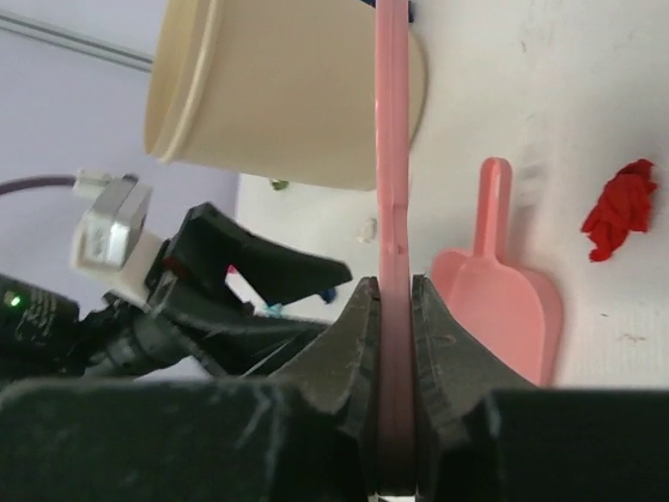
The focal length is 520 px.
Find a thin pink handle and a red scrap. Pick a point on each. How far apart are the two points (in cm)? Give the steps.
Thin pink handle: at (496, 170), depth ≈ 39.3 cm
Red scrap: at (619, 216), depth ≈ 32.5 cm
Gap in the image plane ≈ 7.5 cm
Depth gap = 39.3 - 32.5 = 6.8 cm
Total distance = sqrt(gap in the image plane^2 + depth gap^2) = sqrt(7.5^2 + 6.8^2) = 10.1 cm
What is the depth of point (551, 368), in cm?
37.3
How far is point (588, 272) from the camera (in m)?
0.36
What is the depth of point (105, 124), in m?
1.03
